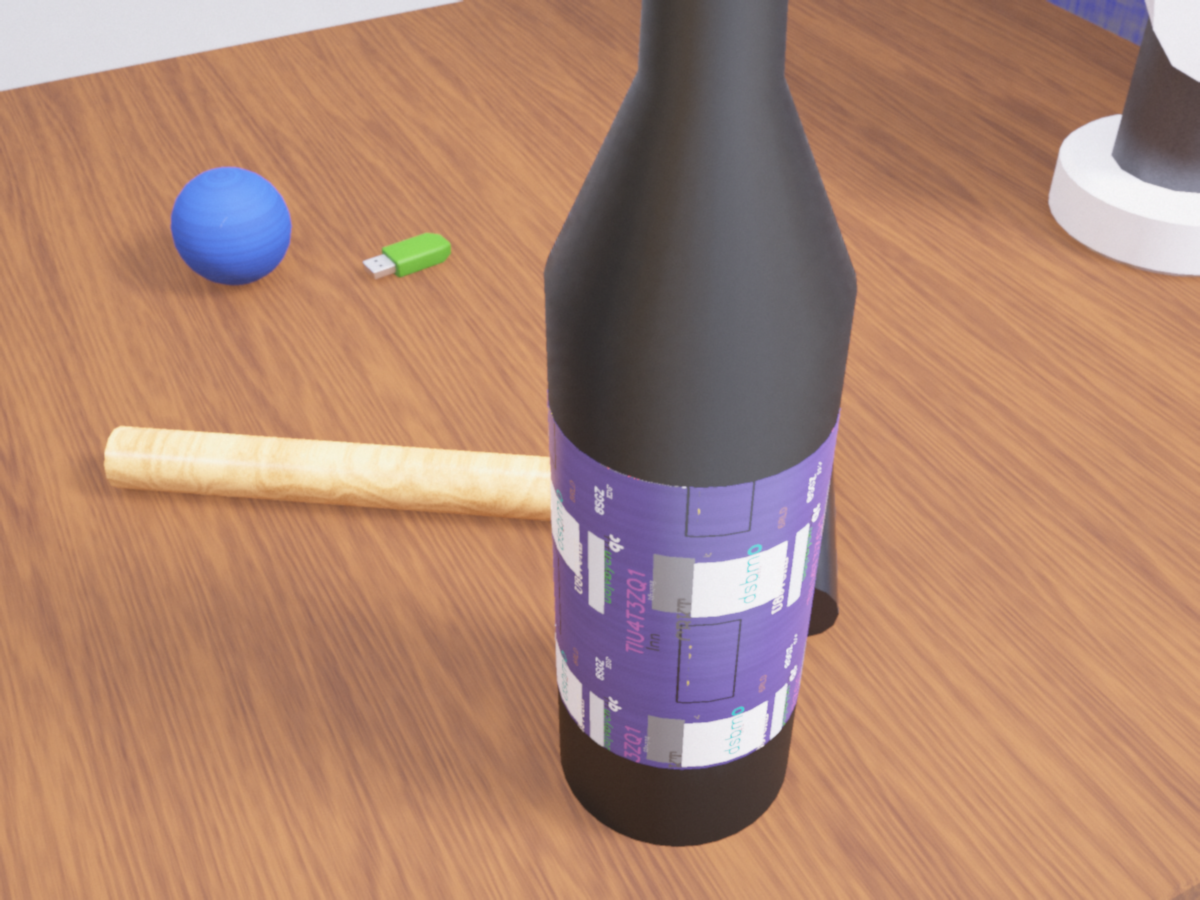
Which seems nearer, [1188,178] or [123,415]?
[123,415]

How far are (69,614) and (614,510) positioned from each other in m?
0.259

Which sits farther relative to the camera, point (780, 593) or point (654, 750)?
point (654, 750)

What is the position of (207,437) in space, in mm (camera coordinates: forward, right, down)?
(525, -156, -5)

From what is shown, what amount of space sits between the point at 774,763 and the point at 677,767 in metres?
0.038

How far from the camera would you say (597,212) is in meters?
0.296

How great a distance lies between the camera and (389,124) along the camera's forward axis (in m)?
0.791

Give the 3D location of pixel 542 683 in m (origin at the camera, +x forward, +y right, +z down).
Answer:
(0.462, -0.020, 0.082)

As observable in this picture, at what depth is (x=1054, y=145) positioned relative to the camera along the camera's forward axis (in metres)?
0.769

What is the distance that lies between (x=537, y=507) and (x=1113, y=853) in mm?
233

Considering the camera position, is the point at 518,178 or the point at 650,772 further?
the point at 518,178

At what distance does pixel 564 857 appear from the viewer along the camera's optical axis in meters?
0.409

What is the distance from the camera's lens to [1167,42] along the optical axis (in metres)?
0.597

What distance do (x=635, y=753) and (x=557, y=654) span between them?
38 millimetres

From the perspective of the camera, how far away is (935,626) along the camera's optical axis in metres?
0.482

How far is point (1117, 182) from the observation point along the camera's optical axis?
0.664 meters

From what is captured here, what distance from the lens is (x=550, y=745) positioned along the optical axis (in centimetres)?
44.1

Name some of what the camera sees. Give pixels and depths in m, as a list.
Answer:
- plug (409, 256): 0.658 m
